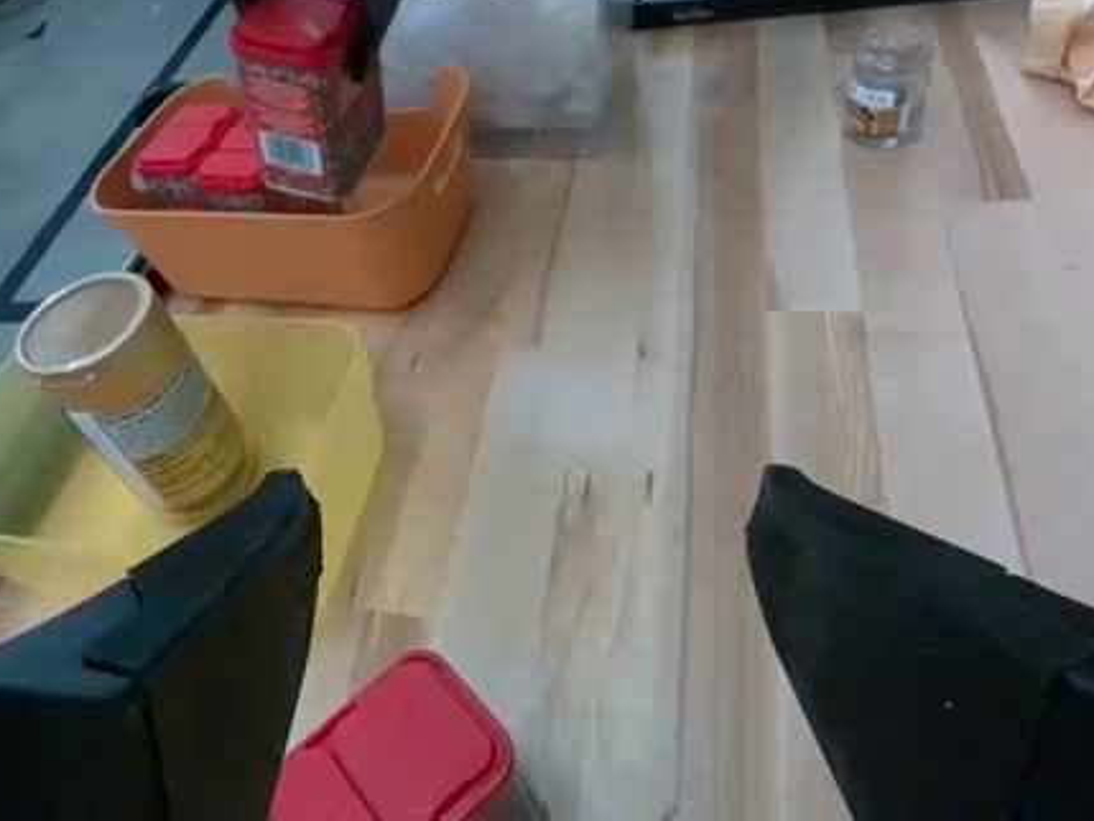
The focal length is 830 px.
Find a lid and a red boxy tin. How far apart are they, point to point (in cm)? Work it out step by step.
Lid: at (291, 31), depth ≈ 34.5 cm
Red boxy tin: at (314, 110), depth ≈ 36.4 cm
Gap across the image ≈ 2.8 cm
Depth gap = 36.4 - 34.5 = 1.9 cm
Total distance = √(gap across the image² + depth gap²) = √(2.8² + 1.9²) = 3.4 cm
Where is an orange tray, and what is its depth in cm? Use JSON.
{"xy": [360, 258], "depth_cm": 43.8}
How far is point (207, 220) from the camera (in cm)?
44.1
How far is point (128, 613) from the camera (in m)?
0.067
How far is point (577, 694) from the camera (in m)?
0.312
